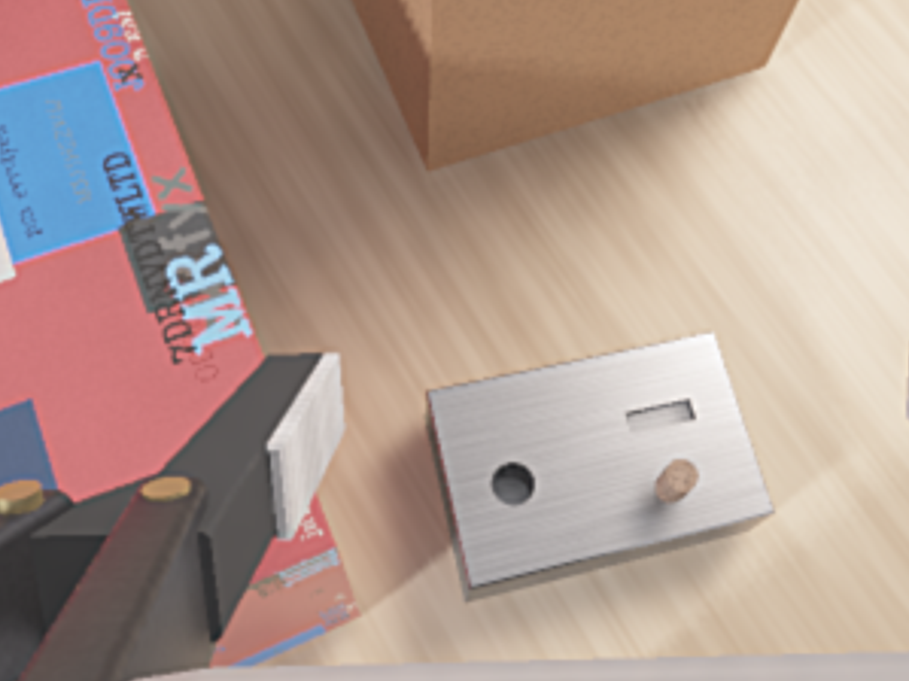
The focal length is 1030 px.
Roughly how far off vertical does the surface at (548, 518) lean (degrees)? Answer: 90 degrees.
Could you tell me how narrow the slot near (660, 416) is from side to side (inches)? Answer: 0.2 in.
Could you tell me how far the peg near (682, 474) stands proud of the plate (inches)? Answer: 0.4 in.
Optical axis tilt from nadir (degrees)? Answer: 22 degrees.
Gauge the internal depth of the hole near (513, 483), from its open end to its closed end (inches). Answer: 0.5 in.
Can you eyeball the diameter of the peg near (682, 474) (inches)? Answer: 0.3 in.
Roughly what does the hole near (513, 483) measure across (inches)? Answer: 0.4 in.
